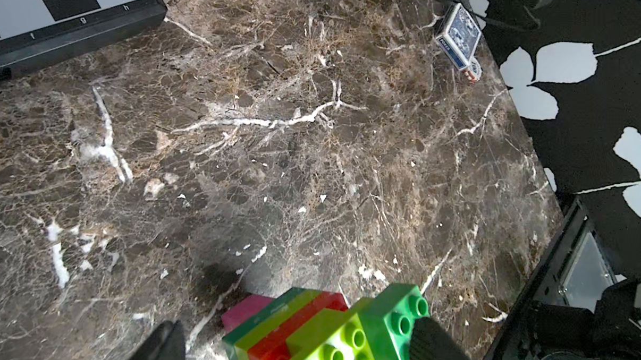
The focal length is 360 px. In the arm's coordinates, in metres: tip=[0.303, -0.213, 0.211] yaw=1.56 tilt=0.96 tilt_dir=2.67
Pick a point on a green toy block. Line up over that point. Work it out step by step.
Green toy block: pixel (320, 352)
Spot straight below the gripper: (142, 297)
Offset right in the image ≈ 0.063 m
Offset up in the image ≈ -0.020 m
Image right, in the arm's axes = (cos(yaw), sin(yaw)) = (cos(1.56), sin(1.56)) = (0.011, 1.000)
Image up, in the arm's axes = (-sin(yaw), cos(yaw)) = (-1.000, 0.011)
Move = offset right * image right + offset up * image up = 0.063 * (0.011, 1.000) + (-0.020) * (-1.000, 0.011) = (0.021, 0.063) m
Goal = tip + move = (0.303, -0.213) + (0.021, 0.063) = (0.324, -0.150) m
Distance to move = sqrt(0.021^2 + 0.063^2) = 0.066 m
Already lined up (within 0.02 m)? 0.066 >= 0.02, so no
